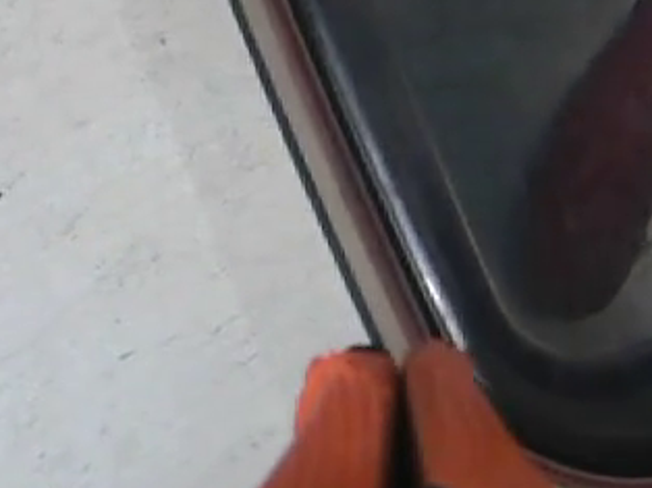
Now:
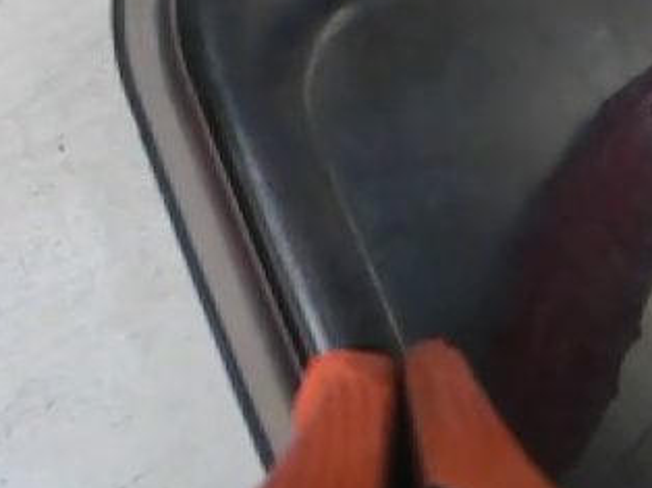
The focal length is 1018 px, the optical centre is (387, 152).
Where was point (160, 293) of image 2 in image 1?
[249, 165]
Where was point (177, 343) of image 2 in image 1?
[264, 207]
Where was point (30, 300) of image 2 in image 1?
[137, 170]
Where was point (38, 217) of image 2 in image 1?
[144, 99]
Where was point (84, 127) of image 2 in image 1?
[182, 23]
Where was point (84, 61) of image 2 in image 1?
out of view
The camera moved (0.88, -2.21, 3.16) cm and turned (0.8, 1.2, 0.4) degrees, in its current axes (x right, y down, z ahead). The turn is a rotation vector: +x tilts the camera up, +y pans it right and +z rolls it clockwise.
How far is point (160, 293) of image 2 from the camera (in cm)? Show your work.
Same point in image 1: (249, 165)
Lens distortion: small
Corrected for the turn = (249, 165) rotated by (-0.8, -1.2, -0.4) degrees = (227, 180)
Shift in y = 180 - 293 = -113 px
Pixels from centre = 180 - 152 = 28 px
Depth = (focal length * move down - pixels from centre * move ahead) / shift = (1018 * (-2.21) - 28 * 3.16) / (-113) = (-2249.78 - 88.48) / (-113) = -2338.26 / (-113) = 20.7 cm
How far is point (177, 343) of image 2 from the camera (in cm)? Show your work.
Same point in image 1: (264, 207)
Lens distortion: small
Corrected for the turn = (264, 207) rotated by (-0.8, -1.2, -0.4) degrees = (243, 222)
Shift in y = 222 - 343 = -121 px
Pixels from centre = 222 - 152 = 70 px
Depth = (focal length * move down - pixels from centre * move ahead) / shift = (1018 * (-2.21) - 70 * 3.16) / (-121) = (-2249.78 - 221.2) / (-121) = -2470.98 / (-121) = 20.4 cm
